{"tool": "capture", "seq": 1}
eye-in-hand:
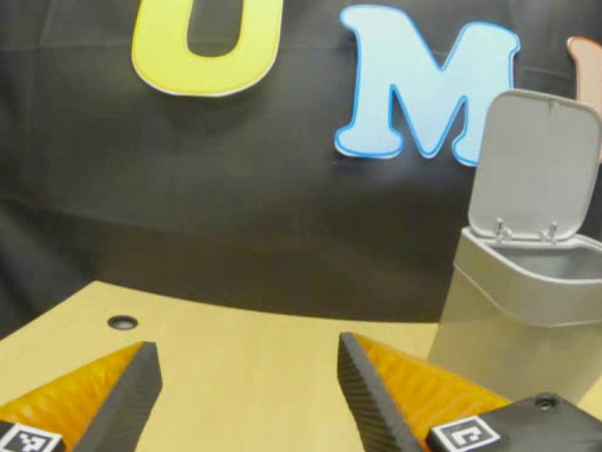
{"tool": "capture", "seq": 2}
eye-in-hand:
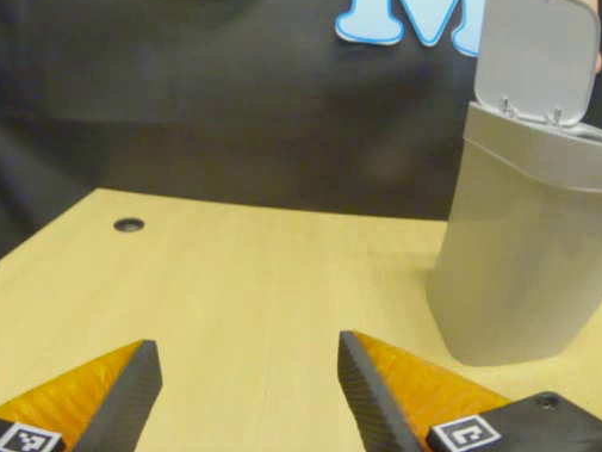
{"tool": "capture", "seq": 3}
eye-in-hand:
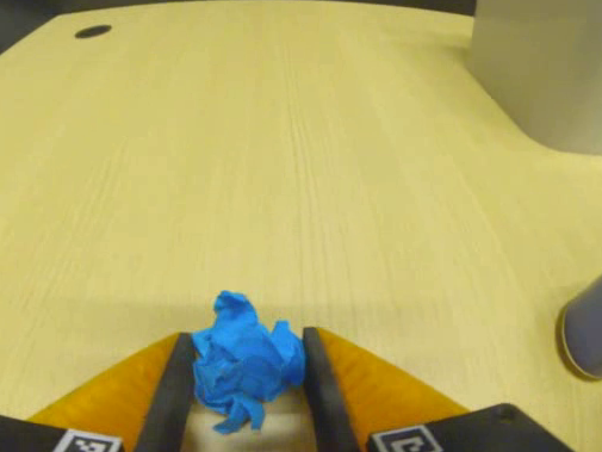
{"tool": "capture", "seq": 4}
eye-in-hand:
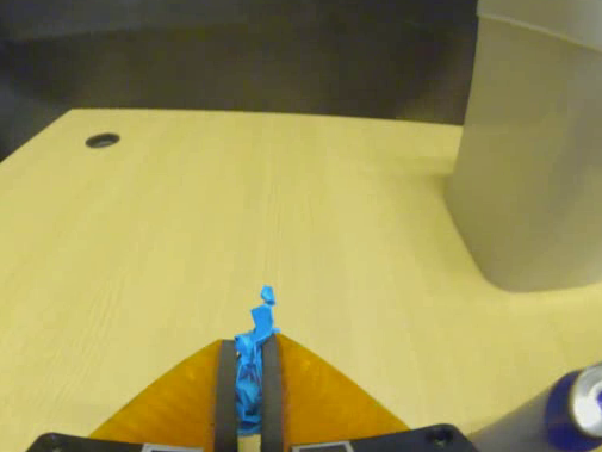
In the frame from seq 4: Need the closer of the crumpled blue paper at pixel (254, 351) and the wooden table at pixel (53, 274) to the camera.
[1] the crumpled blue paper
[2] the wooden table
[1]
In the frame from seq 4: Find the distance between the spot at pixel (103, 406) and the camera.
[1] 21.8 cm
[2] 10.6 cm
[1]
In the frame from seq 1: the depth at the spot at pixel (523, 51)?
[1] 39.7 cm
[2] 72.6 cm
[2]
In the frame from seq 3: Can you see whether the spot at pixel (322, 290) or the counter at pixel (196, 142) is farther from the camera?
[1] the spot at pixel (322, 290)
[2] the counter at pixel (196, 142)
[2]
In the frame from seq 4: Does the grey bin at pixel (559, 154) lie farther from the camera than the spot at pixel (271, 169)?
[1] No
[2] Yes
[1]
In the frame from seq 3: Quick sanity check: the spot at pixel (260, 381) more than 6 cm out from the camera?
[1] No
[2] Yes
[2]
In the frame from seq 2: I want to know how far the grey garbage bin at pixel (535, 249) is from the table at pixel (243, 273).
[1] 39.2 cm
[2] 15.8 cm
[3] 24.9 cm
[1]
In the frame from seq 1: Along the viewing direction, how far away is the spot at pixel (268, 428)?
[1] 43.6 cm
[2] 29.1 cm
[1]
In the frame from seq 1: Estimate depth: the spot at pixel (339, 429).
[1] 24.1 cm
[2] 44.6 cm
[2]
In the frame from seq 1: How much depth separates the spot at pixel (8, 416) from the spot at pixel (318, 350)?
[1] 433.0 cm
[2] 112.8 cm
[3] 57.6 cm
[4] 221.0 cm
[3]
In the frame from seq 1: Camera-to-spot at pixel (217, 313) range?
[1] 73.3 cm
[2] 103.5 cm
[1]
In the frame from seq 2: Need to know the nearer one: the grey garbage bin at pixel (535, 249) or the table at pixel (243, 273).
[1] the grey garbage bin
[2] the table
[1]
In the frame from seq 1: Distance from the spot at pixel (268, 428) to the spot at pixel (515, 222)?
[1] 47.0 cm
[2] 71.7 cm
[1]
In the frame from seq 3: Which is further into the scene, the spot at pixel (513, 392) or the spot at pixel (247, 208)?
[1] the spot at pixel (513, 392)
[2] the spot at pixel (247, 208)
[2]
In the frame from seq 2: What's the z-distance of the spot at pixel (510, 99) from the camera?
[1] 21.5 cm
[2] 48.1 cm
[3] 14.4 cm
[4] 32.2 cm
[2]
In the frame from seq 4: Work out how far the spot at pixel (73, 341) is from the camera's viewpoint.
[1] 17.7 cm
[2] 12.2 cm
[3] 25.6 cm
[3]
